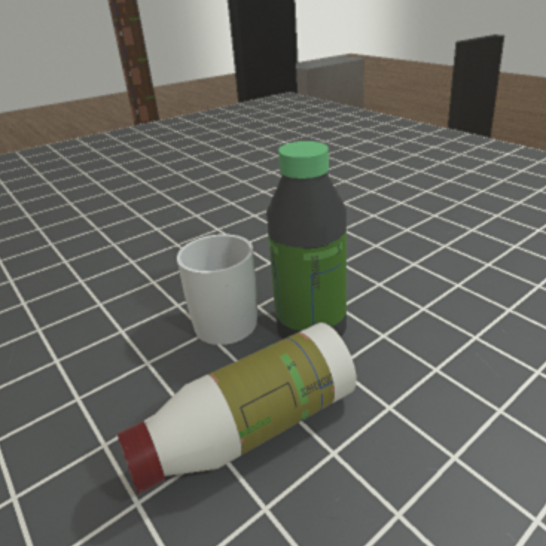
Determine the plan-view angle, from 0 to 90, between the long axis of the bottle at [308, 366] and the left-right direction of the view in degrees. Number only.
30
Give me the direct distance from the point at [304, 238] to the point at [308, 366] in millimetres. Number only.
75
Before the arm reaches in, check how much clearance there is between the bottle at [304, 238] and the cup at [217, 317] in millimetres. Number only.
12
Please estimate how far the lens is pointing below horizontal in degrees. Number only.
33
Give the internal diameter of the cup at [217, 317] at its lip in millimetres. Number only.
47
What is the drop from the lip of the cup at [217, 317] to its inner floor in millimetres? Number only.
59
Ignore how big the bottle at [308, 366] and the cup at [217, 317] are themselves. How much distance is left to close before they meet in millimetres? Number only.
48
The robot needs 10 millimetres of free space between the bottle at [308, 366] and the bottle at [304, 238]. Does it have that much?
yes
